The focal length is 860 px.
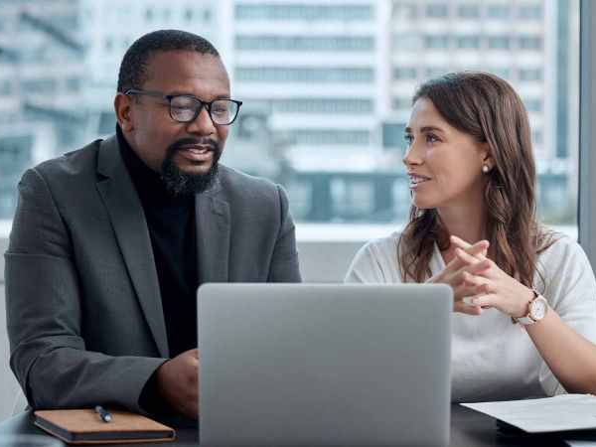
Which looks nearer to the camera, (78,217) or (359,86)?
(78,217)

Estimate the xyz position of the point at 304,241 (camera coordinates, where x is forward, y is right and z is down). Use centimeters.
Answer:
(311, 2, 7)

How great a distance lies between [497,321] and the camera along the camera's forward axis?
221 cm

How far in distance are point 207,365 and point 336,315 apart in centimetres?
21

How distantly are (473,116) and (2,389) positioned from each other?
2001 mm

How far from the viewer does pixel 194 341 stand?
2.22 m

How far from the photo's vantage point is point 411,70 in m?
3.07

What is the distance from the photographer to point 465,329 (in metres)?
2.23

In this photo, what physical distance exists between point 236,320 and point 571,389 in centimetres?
104

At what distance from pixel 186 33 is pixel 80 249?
0.65m

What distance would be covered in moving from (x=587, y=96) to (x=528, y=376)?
115 cm

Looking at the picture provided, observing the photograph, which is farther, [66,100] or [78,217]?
[66,100]

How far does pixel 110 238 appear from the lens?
6.95 feet

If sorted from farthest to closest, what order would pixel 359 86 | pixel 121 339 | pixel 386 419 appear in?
pixel 359 86 > pixel 121 339 > pixel 386 419

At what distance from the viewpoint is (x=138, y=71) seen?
7.40 ft

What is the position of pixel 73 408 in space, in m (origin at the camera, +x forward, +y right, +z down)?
(1.74, -0.45, 0.37)

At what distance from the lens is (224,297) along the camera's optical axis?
132 centimetres

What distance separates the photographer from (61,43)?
3.11 meters

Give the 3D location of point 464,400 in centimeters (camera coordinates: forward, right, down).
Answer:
(217, 42, 45)

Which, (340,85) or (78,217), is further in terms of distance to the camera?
(340,85)

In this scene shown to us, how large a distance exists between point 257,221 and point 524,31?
1.37m

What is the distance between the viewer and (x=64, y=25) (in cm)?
310

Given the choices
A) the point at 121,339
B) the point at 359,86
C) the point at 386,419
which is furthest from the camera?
the point at 359,86
